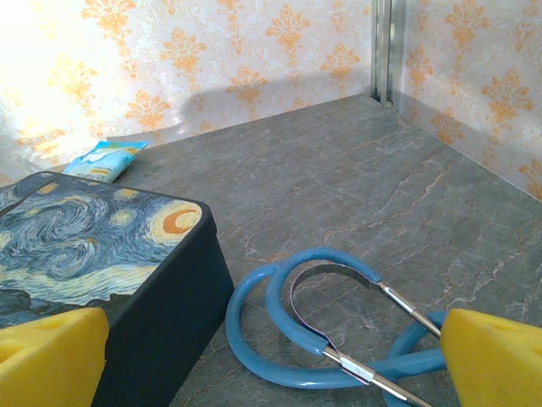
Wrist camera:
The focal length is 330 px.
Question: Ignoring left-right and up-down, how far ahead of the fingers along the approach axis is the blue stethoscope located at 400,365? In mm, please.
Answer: I'd say 34 millimeters.

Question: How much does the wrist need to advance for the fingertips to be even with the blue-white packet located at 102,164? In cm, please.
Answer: About 29.1 centimeters, forward only.

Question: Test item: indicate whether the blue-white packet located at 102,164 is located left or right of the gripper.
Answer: Left, I think.

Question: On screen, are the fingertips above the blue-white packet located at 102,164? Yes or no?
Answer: No.

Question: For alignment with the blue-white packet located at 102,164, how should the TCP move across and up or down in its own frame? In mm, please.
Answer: Shift 198 millimeters left and 57 millimeters down.

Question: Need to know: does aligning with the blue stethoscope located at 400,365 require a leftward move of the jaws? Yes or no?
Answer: No.

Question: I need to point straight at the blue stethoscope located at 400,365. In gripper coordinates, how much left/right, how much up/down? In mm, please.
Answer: It's 58 millimeters right and 62 millimeters down.

